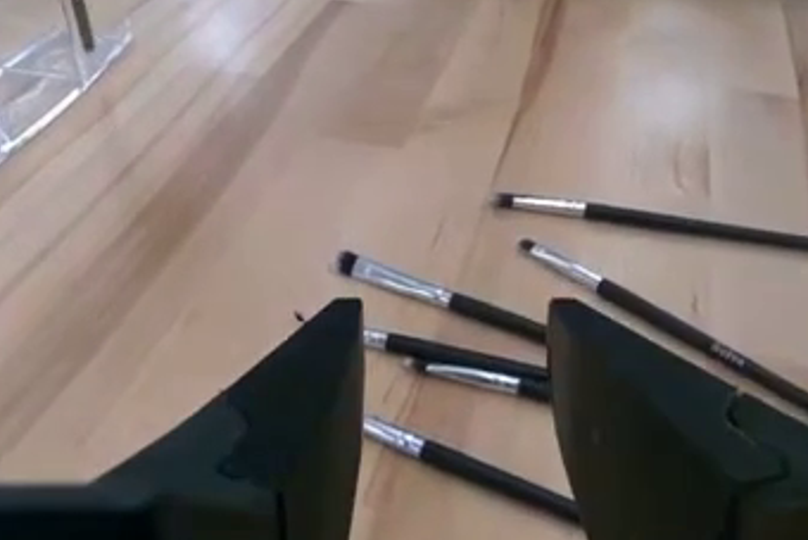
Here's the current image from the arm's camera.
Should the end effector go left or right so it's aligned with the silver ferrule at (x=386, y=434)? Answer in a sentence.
From the hand's current position, the silver ferrule at (x=386, y=434) is to the left.

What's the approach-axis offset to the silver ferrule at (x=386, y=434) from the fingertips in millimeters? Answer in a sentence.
Along the gripper's pointing direction, the silver ferrule at (x=386, y=434) lies ahead of the fingertips by 99 millimeters.

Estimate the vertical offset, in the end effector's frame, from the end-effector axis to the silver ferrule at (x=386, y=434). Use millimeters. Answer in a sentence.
In the tool frame, the up-or-down offset from the tool line to the silver ferrule at (x=386, y=434) is 89 millimeters down.

